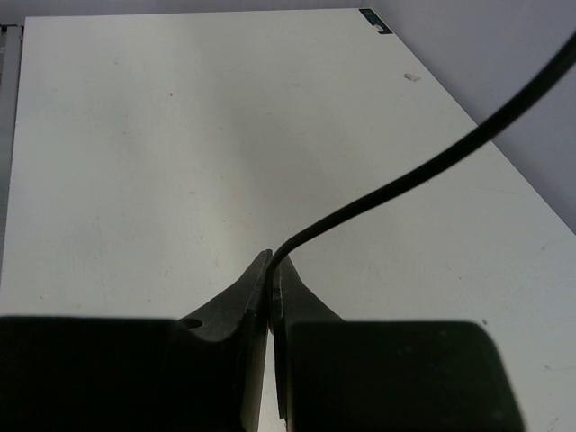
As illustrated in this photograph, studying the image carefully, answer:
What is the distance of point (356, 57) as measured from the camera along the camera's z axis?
0.682 metres

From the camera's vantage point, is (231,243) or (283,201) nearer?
(231,243)

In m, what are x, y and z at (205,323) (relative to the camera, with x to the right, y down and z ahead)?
(-0.018, 0.022, 0.075)

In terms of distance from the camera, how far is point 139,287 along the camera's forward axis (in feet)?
1.195

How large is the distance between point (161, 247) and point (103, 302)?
0.081m

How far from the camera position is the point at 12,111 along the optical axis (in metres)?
0.488

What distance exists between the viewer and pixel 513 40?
52.8cm

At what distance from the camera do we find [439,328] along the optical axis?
0.035 metres

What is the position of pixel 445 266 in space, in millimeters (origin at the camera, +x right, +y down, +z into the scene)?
(194, 56, 432)

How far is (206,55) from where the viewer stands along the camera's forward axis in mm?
617

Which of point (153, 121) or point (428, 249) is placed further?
point (153, 121)

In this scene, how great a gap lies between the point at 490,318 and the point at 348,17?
2.237 ft

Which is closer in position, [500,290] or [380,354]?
[380,354]

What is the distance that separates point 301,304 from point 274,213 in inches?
13.94

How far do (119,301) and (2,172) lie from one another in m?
0.238

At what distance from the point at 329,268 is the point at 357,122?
0.896 feet

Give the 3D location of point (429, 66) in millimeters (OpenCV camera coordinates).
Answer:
(280, -307, 692)

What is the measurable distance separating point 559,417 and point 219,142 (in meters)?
0.502

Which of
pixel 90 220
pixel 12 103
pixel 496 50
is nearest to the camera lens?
pixel 90 220

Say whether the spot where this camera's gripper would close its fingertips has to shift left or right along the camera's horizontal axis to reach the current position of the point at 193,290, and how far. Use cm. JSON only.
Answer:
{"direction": "left", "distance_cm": 9.3}

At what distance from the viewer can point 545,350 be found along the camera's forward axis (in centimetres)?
38.6

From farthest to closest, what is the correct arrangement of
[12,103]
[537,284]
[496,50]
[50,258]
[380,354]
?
[496,50] > [12,103] > [537,284] > [50,258] > [380,354]

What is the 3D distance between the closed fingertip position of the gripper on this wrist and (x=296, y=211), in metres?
0.301

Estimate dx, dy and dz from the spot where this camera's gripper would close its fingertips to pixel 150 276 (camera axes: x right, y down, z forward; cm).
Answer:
(-14.0, 4.2, 22.3)

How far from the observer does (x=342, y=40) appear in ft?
2.339

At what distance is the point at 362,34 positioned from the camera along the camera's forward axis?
2.416 ft

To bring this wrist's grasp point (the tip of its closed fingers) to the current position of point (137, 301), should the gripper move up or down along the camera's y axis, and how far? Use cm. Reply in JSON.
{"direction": "down", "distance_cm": 6.5}
